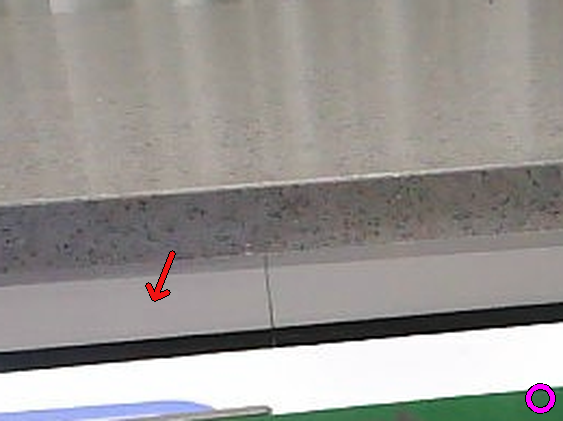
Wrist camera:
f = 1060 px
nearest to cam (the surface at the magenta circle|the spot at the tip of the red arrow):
The surface at the magenta circle.
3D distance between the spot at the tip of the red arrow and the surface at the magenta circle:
0.249 m.
